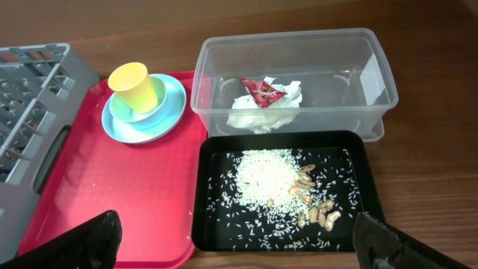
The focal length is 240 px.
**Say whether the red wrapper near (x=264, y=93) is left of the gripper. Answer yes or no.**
No.

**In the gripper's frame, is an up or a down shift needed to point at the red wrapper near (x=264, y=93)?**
Down.

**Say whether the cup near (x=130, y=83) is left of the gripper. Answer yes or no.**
Yes.

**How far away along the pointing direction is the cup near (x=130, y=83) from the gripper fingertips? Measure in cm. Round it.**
38 centimeters.

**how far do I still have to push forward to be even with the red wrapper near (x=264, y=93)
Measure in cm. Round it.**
37 centimeters.

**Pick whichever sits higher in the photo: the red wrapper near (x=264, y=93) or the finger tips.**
The red wrapper near (x=264, y=93).

